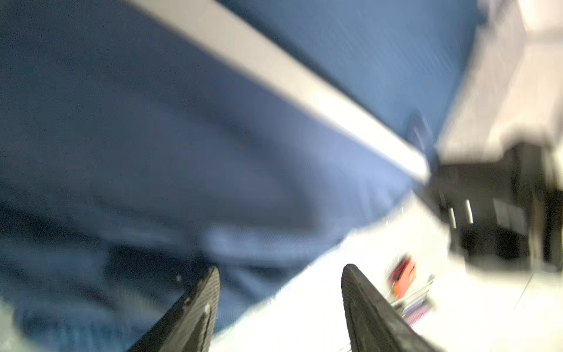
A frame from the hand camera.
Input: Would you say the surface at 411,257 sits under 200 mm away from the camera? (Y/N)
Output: N.
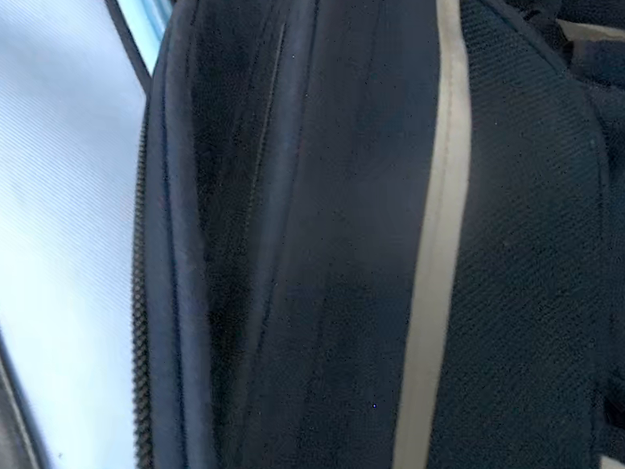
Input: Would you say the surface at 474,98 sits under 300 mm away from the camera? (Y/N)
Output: Y.
